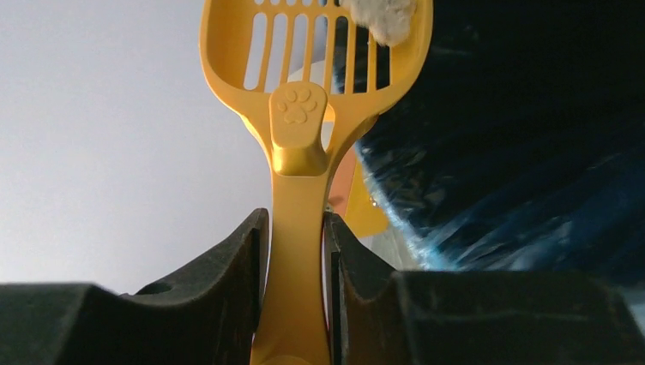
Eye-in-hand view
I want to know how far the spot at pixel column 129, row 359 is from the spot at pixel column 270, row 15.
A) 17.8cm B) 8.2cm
A

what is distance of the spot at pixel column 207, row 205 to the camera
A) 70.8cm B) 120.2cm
A

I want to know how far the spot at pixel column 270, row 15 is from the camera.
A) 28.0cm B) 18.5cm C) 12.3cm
B

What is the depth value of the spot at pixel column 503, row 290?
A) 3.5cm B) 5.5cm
A

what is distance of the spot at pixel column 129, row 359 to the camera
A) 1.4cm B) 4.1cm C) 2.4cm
B

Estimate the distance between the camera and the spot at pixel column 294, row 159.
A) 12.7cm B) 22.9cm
A

